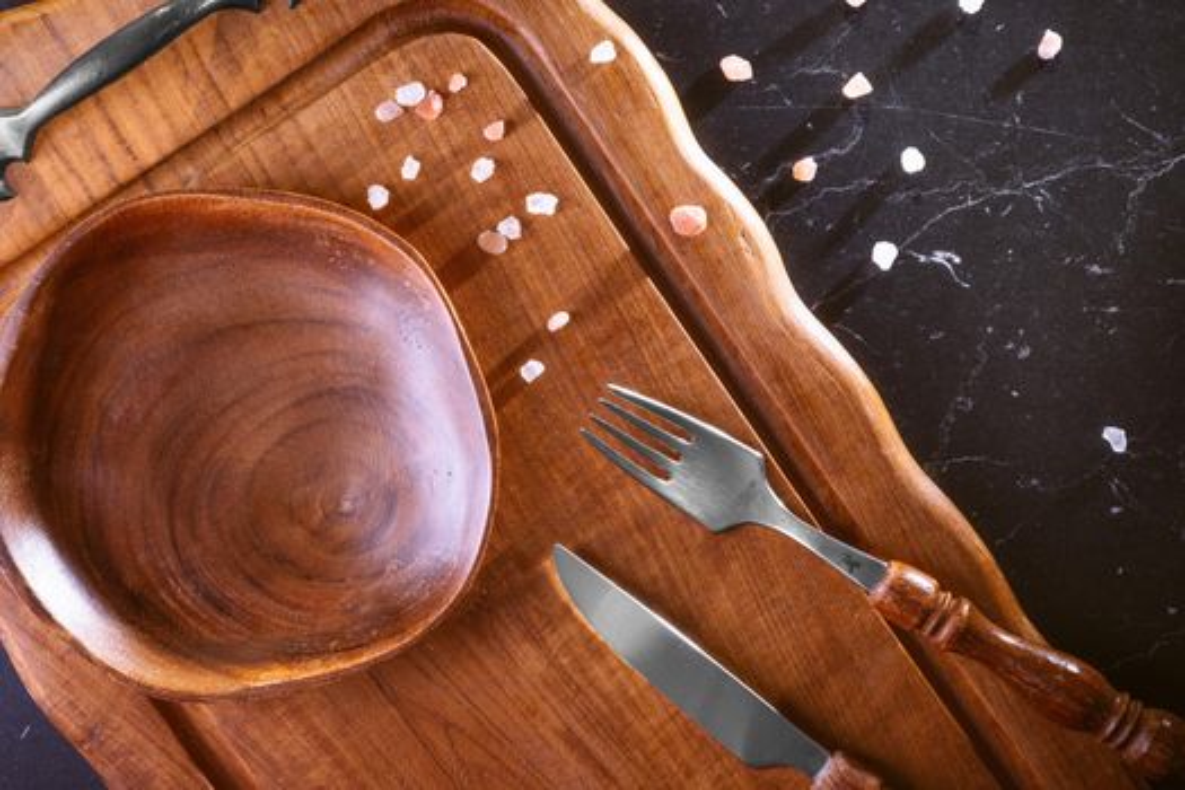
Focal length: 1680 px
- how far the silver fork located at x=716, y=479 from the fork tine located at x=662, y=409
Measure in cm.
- 2.8cm
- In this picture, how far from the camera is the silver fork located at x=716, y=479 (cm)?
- 52.5cm
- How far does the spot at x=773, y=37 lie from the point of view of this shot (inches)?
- 22.5in
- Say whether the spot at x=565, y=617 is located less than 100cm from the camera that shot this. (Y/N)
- Y
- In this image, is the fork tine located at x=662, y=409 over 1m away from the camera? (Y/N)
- N
